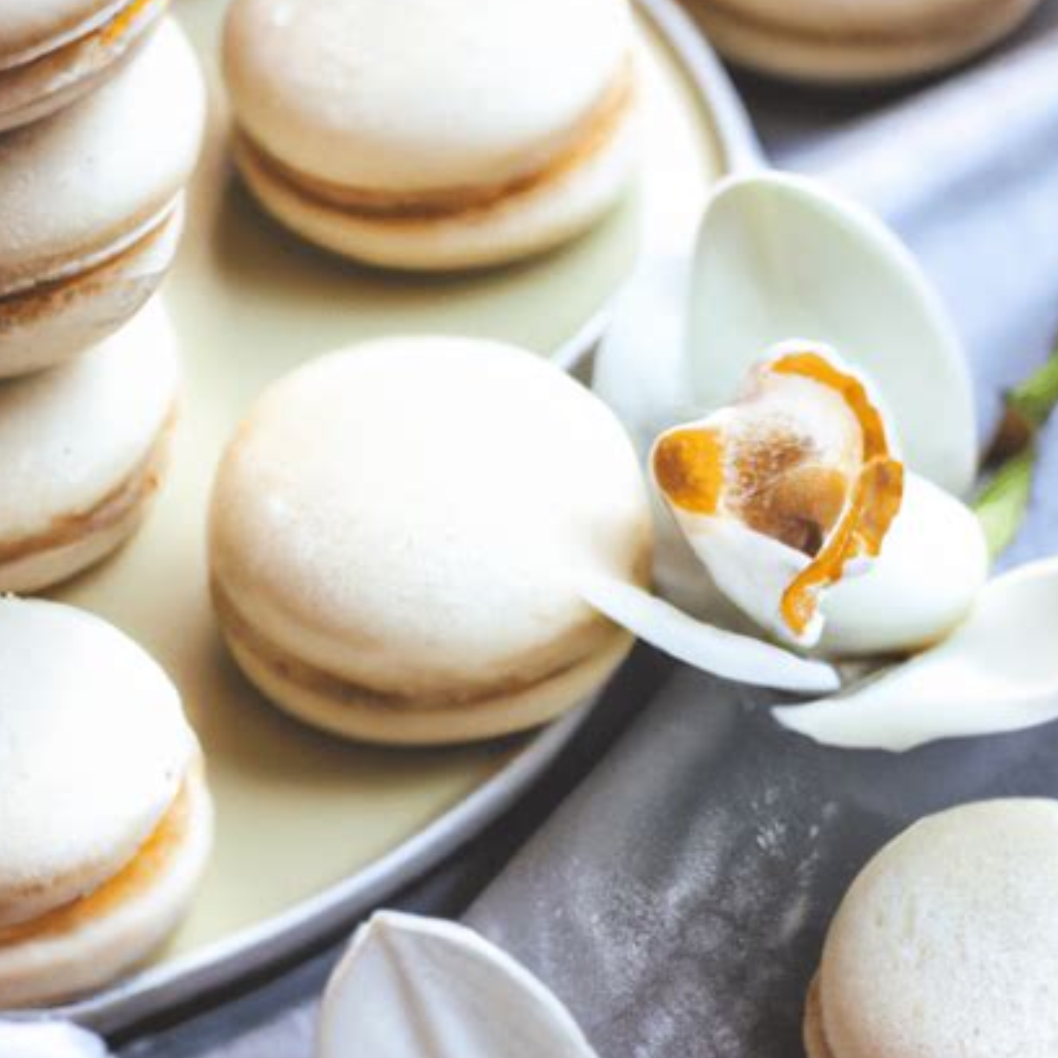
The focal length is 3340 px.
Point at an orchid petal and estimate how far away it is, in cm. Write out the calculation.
Location: (828, 302)
Endpoints: (706, 213), (973, 426)
Apparent span = √((973 − 706)² + (426 − 213)²) = 342 px
Physical span ≈ 3.6 cm
Depth = focal length × physical span ÷ apparent span = 3340 × 3.6 ÷ 342 = 35.2 cm
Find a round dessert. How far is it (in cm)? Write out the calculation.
Location: (423, 540)
Endpoints: (216, 582), (646, 499)
Apparent span = √((646 − 216)² + (582 − 499)²) = 438 px
Physical span ≈ 4.3 cm
Depth = focal length × physical span ÷ apparent span = 3340 × 4.3 ÷ 438 = 32.8 cm
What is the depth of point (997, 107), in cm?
39.6
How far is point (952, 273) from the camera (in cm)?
39.1
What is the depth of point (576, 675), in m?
0.334
